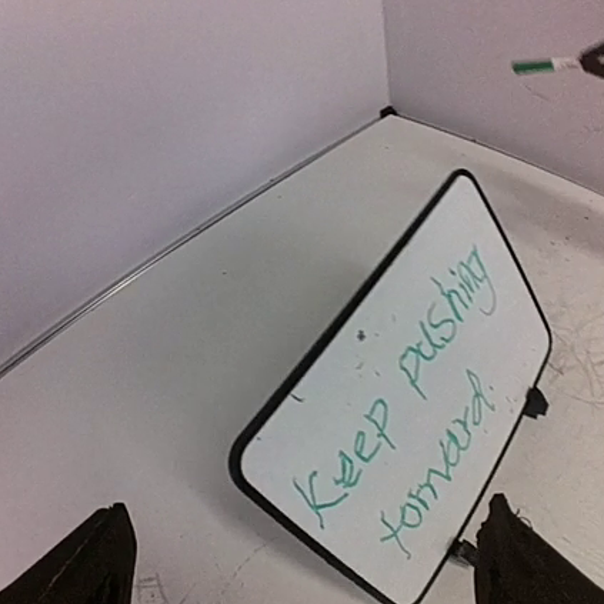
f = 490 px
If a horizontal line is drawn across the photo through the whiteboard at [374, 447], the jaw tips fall below it.
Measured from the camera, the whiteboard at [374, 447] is 11.6 in away.
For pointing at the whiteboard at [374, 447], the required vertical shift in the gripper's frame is down.
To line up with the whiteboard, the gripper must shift right.
